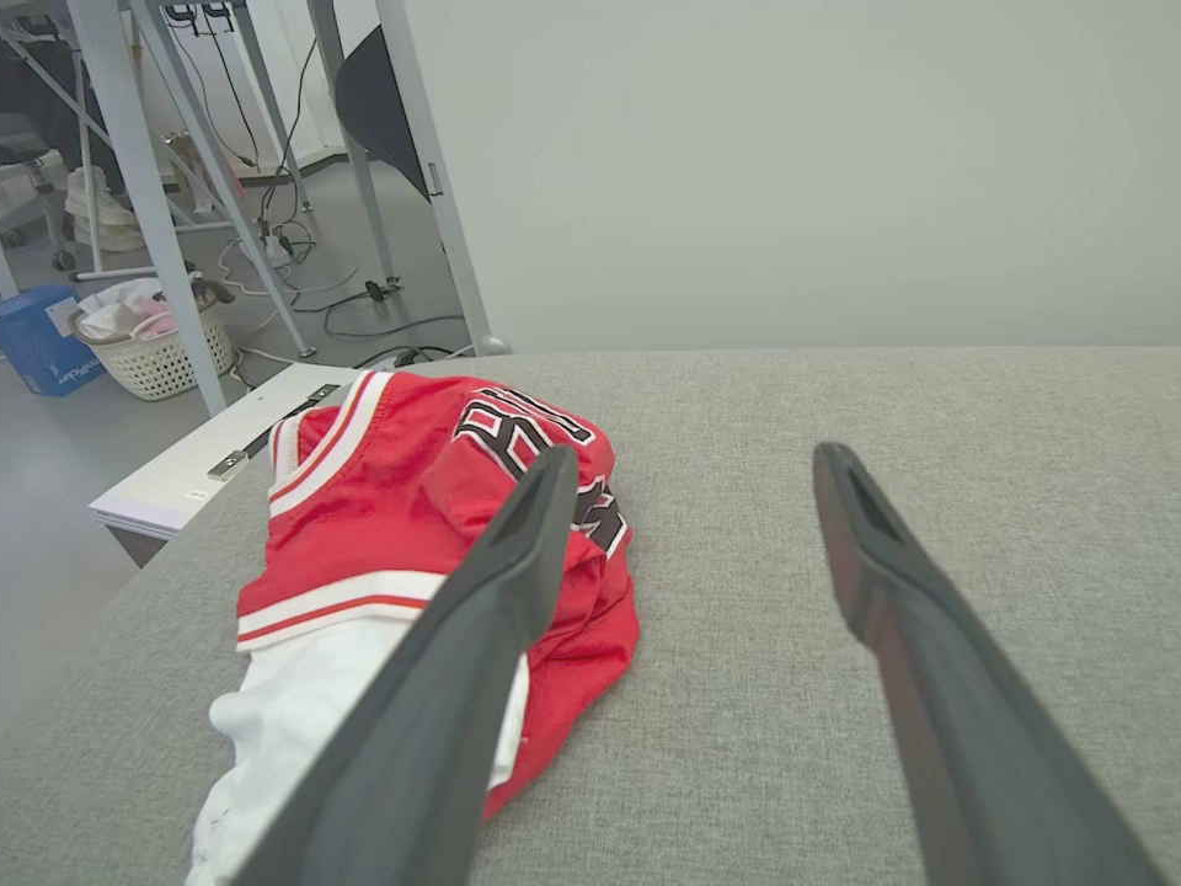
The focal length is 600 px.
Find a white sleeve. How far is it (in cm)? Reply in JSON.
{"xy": [311, 672], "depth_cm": 23.3}
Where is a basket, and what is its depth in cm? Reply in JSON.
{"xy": [148, 364], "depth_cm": 115.4}
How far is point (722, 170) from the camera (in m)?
0.604
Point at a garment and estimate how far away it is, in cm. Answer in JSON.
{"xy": [400, 463], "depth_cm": 28.8}
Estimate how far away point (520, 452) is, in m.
0.249
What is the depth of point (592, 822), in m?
0.204
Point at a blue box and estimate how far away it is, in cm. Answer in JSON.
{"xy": [49, 355], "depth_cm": 121.9}
